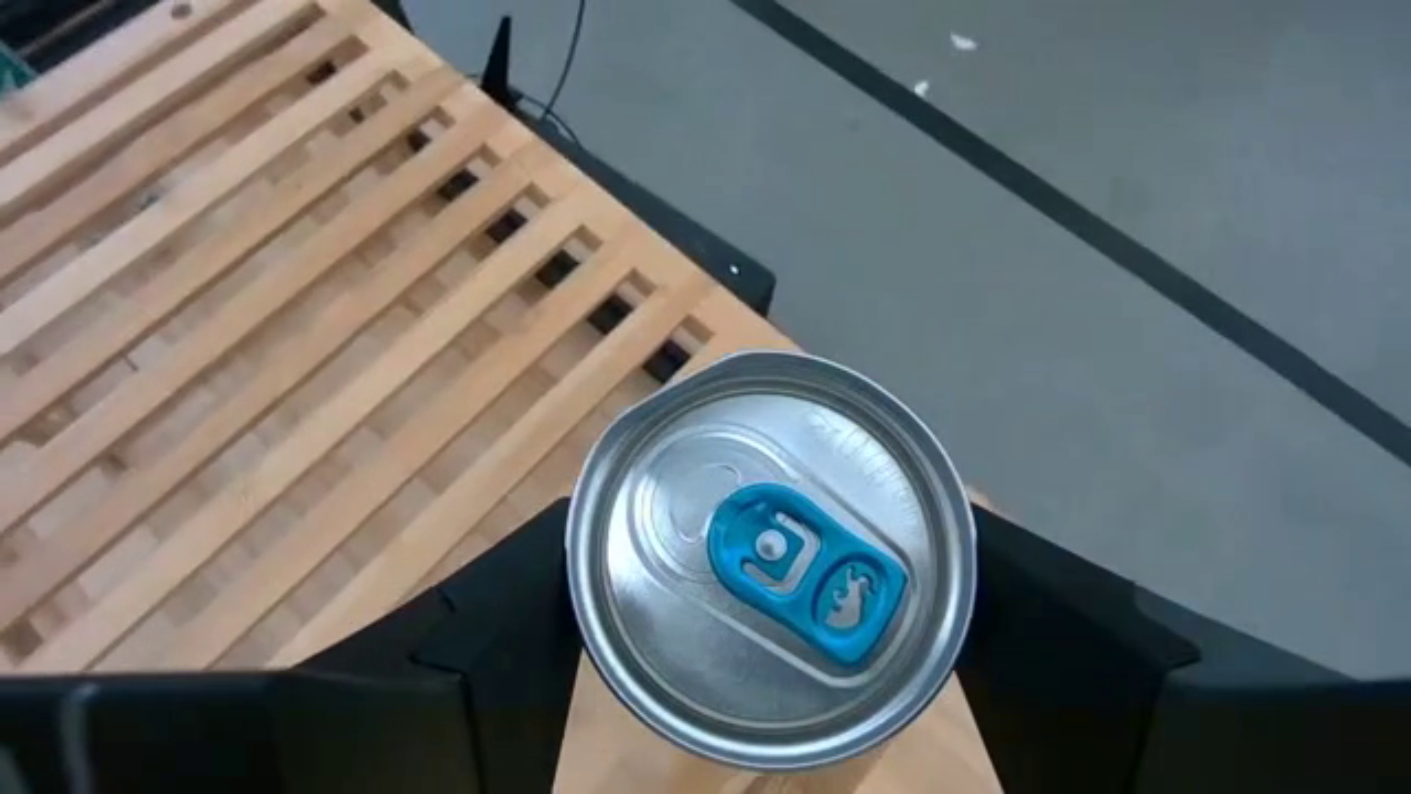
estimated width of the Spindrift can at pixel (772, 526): 0.048 m
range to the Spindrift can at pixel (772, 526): 0.085 m
